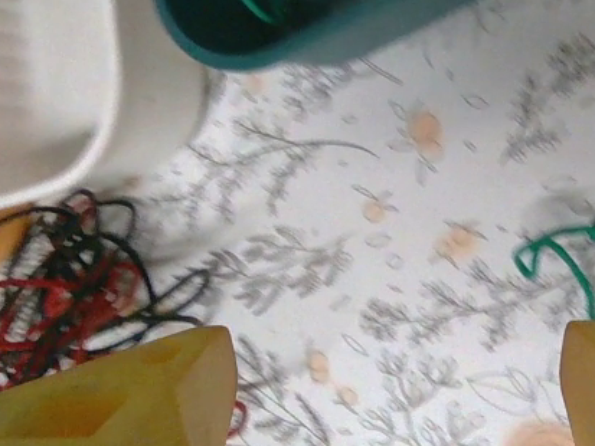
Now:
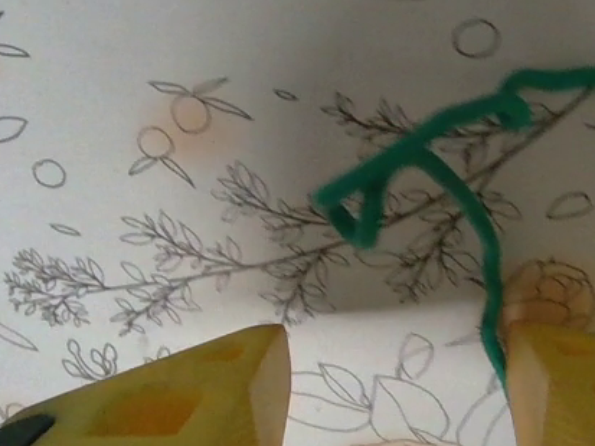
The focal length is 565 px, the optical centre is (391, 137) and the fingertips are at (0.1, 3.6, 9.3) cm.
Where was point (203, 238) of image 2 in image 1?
[458, 295]
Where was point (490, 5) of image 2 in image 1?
[586, 193]
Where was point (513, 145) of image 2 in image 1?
out of view
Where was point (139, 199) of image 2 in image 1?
[431, 274]
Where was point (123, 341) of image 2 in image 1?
[411, 352]
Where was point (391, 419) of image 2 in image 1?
[545, 408]
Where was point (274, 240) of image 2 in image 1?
[492, 298]
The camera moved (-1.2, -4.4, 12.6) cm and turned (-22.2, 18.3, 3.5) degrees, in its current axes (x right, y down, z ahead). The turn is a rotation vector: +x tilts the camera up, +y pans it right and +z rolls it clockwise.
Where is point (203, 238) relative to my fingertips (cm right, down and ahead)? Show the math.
In image 1: (458, 295)
Lens distortion: small
Corrected for the turn = (458, 295) rotated by (22.2, -18.3, -3.5) degrees = (277, 72)
Parallax in y = 72 − 238 = -166 px
Pixels from centre = 72 − 137 = -65 px
Depth = (focal length × move down − pixels from centre × move ahead) ÷ parallax = (565 × (-4.4) − (-65) × 12.6) ÷ (-166) = (-2486 − (-819)) ÷ (-166) = -1667 ÷ (-166) = 10.0 cm
Right of the camera = (x − centre x) × depth ÷ focal length = (203 − 391) × 10.0 ÷ 565 = -3.3 cm
Down from the camera = (y − centre y) × depth ÷ focal length = (238 − 137) × 10.0 ÷ 565 = 1.8 cm
Offset = (right, down, depth) − fingertips = (-3.3, 1.8, 10.0) − (0.1, 3.6, 9.3) = (-3.4, -1.8, 0.7) cm
If I closed now, would that point be between the fingertips? maybe
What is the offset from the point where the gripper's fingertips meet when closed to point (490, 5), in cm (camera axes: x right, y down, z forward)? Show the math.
In image 1: (586, 193)
Lens distortion: small
Corrected for the turn = (586, 193) rotated by (22.2, -18.3, -3.5) degrees = (396, -36)
Parallax in x = 396 − 490 = -94 px
Pixels from centre = 396 − 391 = 5 px
Depth = (focal length × move right − pixels from centre × move ahead) ÷ parallax = (565 × (-1.2) − 5 × 12.6) ÷ (-94) = (-678 − 63) ÷ (-94) = -741 ÷ (-94) = 7.9 cm
Right of the camera = (x − centre x) × depth ÷ focal length = (490 − 391) × 7.9 ÷ 565 = 1.4 cm
Down from the camera = (y − centre y) × depth ÷ focal length = (5 − 137) × 7.9 ÷ 565 = -1.8 cm
Offset = (right, down, depth) − fingertips = (1.4, -1.8, 7.9) − (0.1, 3.6, 9.3) = (1.3, -5.4, -1.4) cm
If I closed now, would that point be between the fingertips? no
